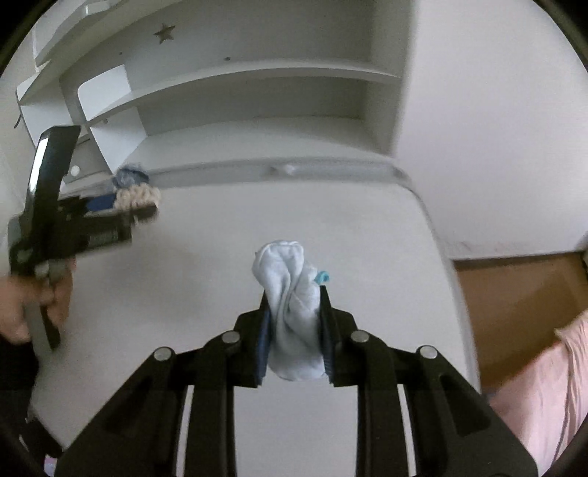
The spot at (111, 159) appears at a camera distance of 29.7 centimetres.
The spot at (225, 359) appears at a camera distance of 6.5 centimetres.
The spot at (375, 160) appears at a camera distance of 28.8 centimetres.
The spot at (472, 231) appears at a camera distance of 68.5 centimetres.
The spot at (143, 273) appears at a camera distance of 18.8 centimetres.
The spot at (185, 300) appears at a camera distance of 17.3 centimetres.
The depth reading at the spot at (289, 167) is 27.8 centimetres.
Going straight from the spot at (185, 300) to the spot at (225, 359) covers 12.9 centimetres.
